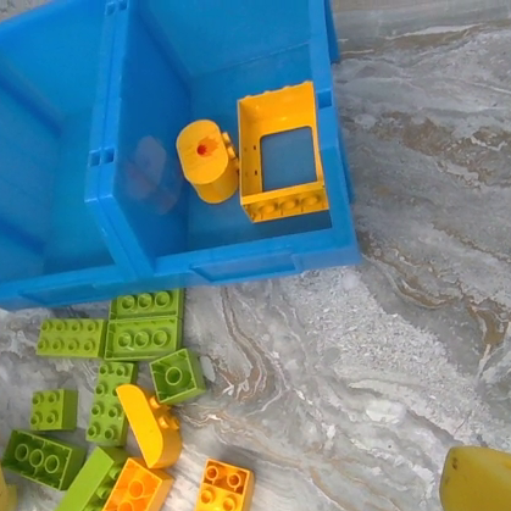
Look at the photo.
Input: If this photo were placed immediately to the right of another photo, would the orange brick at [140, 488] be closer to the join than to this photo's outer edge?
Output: yes
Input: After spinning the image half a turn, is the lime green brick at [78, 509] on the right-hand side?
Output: yes
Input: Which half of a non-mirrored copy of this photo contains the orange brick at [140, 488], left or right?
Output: left
